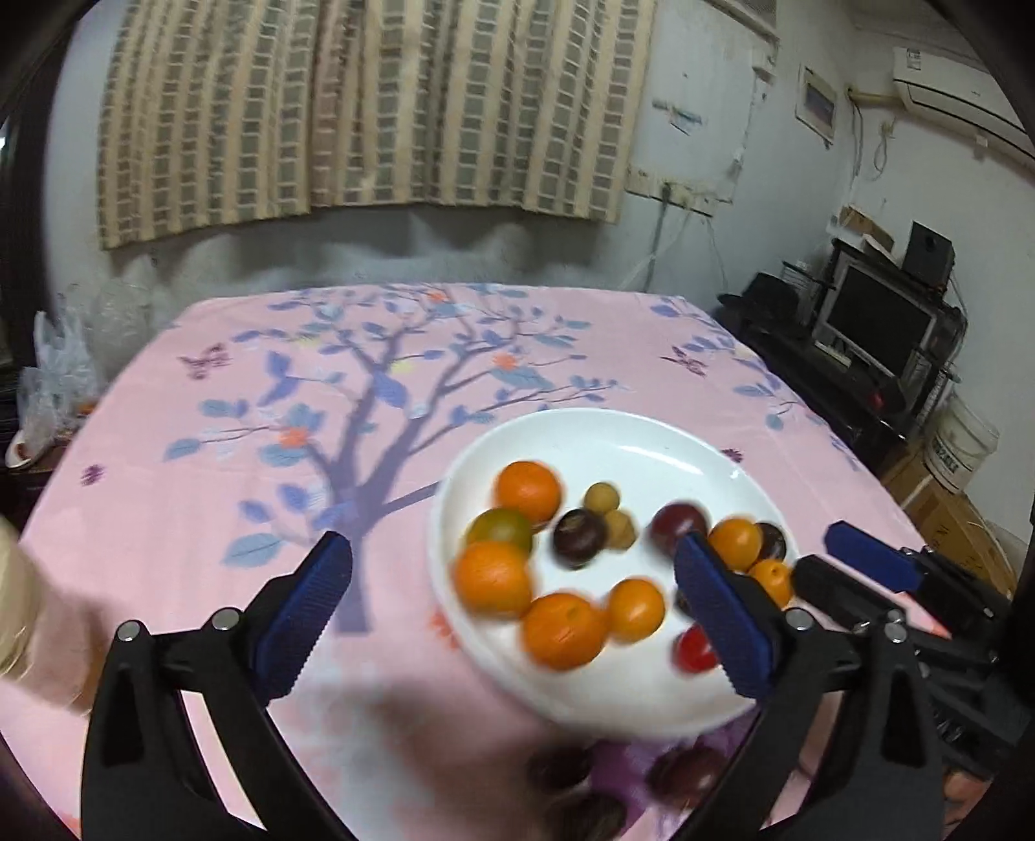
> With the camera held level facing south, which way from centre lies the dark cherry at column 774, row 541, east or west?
west
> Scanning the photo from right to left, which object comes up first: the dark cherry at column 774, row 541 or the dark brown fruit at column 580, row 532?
the dark cherry
